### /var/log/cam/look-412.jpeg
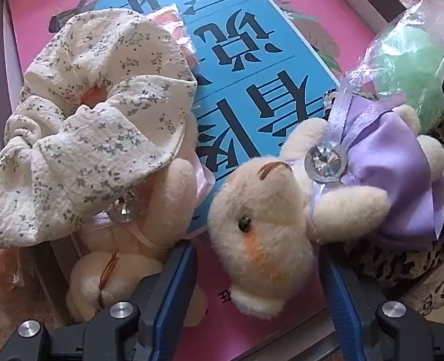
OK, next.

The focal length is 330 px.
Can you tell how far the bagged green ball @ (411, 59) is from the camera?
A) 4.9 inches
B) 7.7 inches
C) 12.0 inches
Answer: A) 4.9 inches
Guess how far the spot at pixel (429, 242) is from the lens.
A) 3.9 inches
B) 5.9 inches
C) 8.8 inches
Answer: A) 3.9 inches
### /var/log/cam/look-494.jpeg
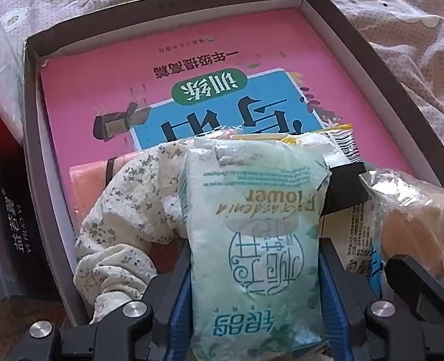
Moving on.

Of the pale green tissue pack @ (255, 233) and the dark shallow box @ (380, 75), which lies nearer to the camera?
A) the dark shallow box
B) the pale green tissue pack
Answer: B) the pale green tissue pack
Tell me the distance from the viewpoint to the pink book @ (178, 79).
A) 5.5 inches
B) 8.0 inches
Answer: B) 8.0 inches
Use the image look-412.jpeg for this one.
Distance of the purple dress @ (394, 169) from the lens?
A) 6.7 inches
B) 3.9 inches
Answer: B) 3.9 inches
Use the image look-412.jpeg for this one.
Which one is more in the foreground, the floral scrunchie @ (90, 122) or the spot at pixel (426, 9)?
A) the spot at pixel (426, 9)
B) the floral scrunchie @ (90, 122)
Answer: B) the floral scrunchie @ (90, 122)
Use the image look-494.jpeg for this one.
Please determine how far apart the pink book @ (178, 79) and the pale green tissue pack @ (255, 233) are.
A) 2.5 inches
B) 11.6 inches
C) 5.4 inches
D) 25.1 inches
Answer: C) 5.4 inches
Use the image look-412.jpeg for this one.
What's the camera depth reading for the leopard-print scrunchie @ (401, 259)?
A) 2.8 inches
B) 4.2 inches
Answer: B) 4.2 inches
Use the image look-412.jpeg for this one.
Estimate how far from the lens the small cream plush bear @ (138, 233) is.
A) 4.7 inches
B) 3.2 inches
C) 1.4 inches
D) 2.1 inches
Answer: A) 4.7 inches
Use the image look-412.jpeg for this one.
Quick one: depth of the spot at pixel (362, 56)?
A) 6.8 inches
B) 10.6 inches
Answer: A) 6.8 inches
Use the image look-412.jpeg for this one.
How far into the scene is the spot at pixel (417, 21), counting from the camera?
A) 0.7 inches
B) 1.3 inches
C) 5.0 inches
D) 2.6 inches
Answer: C) 5.0 inches
